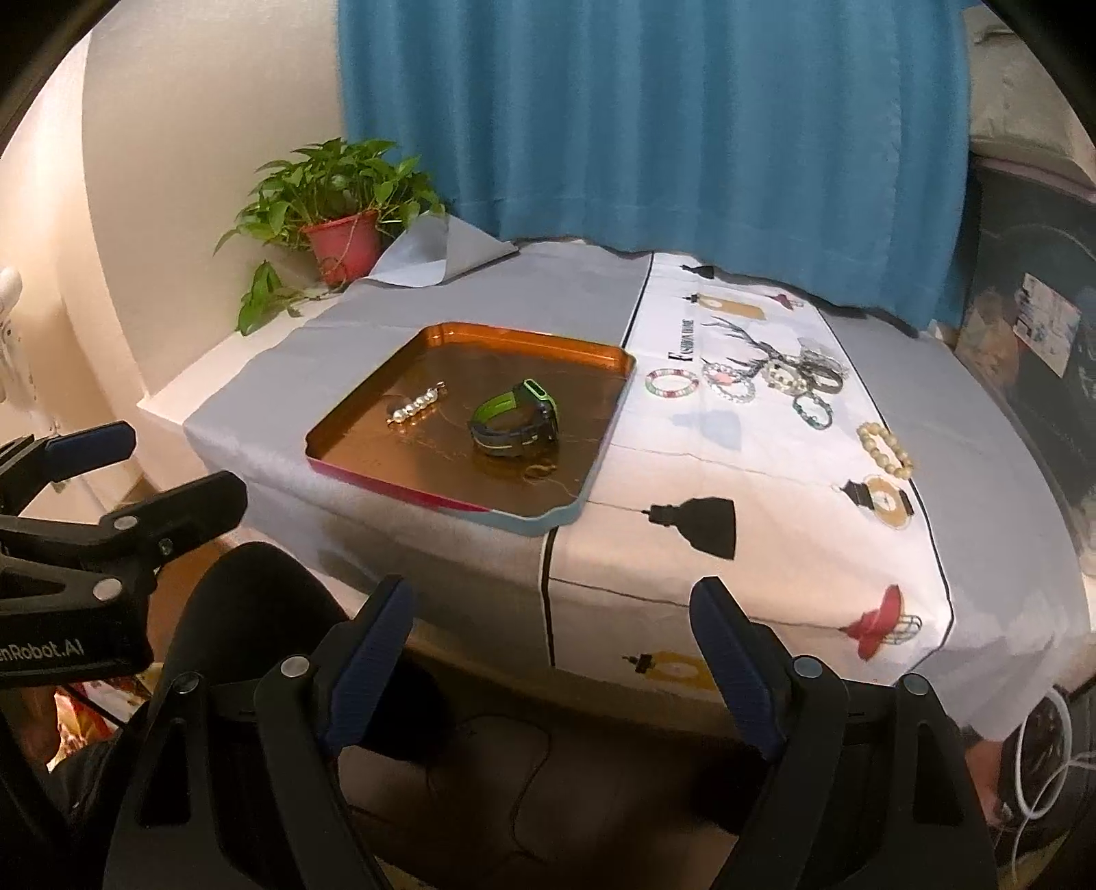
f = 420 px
As the camera sees it, on which side, right or left, is the potted plant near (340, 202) free to be touched without a sideways swipe also catching the black-and-green watch? Return JSON.
Answer:
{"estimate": "left"}
Of the statements the black-and-green watch is nearer or the potted plant is nearer, regarding closeness to the lens, which one is an error? Return JSON.
Answer:
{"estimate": "the potted plant is nearer"}
If you index the photo as a matrix with rows counted from the top, does the potted plant sit in an earlier row than the black-and-green watch? Return JSON.
Answer:
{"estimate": "yes"}
Suppose one were moved onto the camera's line of sight to the other, both keeping their distances. Which of the potted plant or the black-and-green watch would do the blocking? Return JSON.
Answer:
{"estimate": "the black-and-green watch"}
As the camera sees it, on which side, right or left, is the black-and-green watch free to be touched without a sideways swipe also catching the potted plant? Return JSON.
Answer:
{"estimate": "right"}
